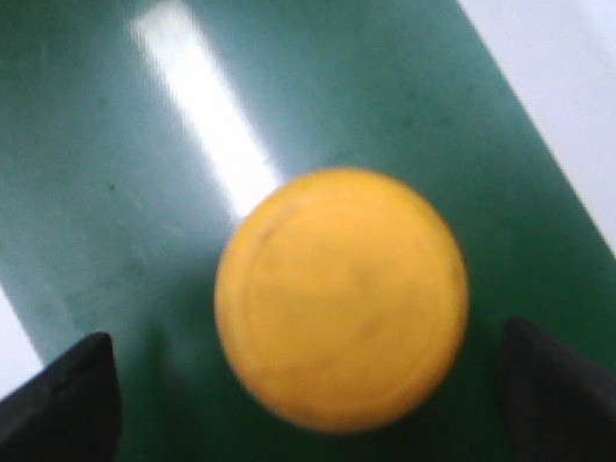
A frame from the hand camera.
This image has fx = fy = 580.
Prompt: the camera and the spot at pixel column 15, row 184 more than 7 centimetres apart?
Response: Yep

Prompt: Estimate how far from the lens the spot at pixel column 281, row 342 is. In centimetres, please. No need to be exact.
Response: 10 centimetres

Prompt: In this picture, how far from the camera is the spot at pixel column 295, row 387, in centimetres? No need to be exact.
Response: 10 centimetres

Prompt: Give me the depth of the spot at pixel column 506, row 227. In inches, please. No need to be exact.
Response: 6 inches

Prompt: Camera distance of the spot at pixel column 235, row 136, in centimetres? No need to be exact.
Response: 16 centimetres

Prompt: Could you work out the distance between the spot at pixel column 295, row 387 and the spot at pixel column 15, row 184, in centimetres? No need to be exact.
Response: 11 centimetres

